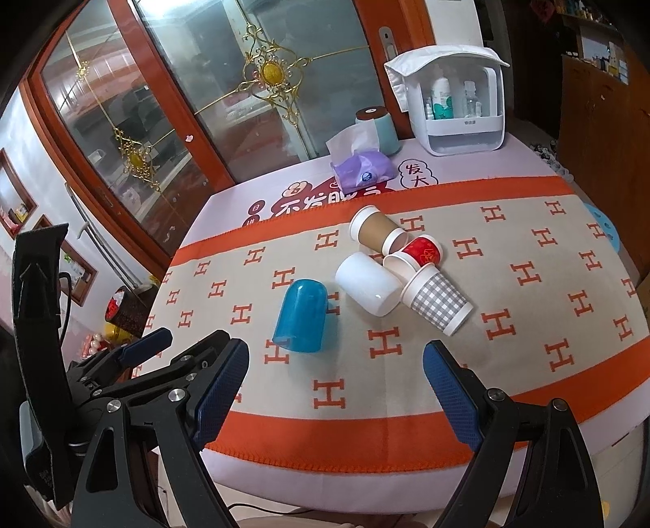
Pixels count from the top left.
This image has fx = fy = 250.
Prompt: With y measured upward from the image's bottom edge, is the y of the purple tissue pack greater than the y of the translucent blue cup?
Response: yes

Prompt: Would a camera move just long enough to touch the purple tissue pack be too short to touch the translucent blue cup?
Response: no

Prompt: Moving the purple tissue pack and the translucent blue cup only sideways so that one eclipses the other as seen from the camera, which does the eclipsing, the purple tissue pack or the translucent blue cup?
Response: the translucent blue cup

